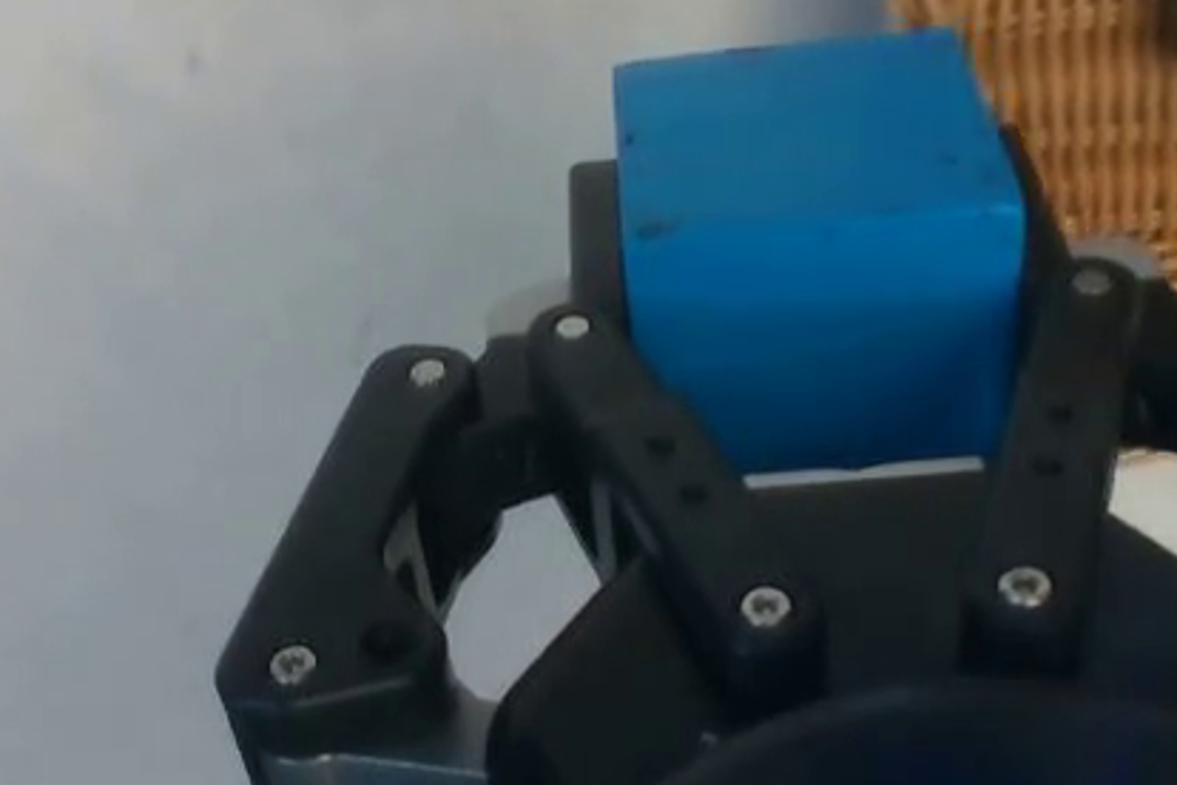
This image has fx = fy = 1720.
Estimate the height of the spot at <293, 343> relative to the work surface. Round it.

~0cm.

